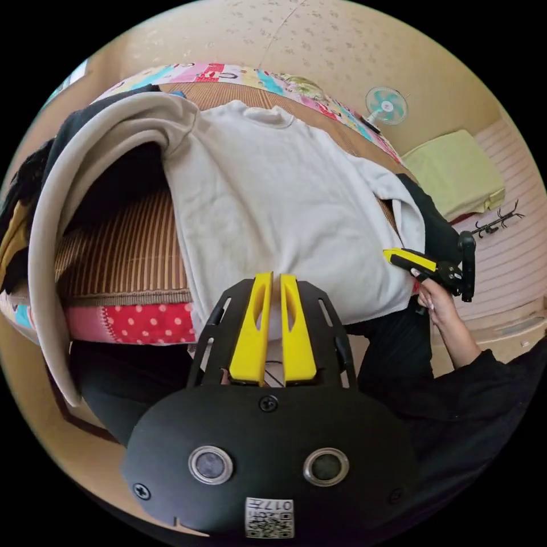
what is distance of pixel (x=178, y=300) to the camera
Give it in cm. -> 16.5 centimetres.
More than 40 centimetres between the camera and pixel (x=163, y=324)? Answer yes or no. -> No.
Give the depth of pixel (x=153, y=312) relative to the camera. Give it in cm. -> 15.5 centimetres.
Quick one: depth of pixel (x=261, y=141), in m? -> 0.279 metres.
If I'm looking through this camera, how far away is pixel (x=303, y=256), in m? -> 0.244 metres.
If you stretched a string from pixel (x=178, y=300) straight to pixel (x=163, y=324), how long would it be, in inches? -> 1.5 inches.
